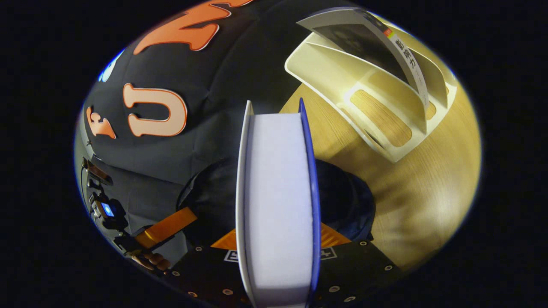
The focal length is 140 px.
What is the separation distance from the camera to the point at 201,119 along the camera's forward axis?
482 millimetres

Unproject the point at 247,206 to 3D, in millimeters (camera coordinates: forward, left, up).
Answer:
(86, 19, -38)

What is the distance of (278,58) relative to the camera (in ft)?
1.11

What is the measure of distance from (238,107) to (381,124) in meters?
0.49

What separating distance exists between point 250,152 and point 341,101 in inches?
11.87

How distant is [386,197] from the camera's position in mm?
182

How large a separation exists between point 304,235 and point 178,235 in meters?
1.01

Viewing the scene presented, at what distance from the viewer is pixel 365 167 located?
0.24 metres

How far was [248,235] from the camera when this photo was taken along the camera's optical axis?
0.250ft

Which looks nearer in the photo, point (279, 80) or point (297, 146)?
point (297, 146)

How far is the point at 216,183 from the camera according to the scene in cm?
18.4

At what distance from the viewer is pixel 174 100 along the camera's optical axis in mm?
339

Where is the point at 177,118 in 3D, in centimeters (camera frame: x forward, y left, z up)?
(42.0, 38.7, 17.3)

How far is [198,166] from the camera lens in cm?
67.0

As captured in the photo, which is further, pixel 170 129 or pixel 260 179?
pixel 170 129

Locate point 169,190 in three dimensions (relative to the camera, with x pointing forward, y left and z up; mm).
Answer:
(604, 619, -218)

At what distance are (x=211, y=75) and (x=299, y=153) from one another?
0.43m

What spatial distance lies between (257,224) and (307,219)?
0.108ft

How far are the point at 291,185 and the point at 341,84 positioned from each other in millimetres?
318

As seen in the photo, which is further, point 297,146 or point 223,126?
point 223,126

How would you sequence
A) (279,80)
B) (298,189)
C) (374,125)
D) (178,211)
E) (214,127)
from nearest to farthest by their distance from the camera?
(298,189)
(178,211)
(374,125)
(279,80)
(214,127)

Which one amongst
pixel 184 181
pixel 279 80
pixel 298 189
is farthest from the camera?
pixel 184 181

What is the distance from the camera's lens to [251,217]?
0.270 feet
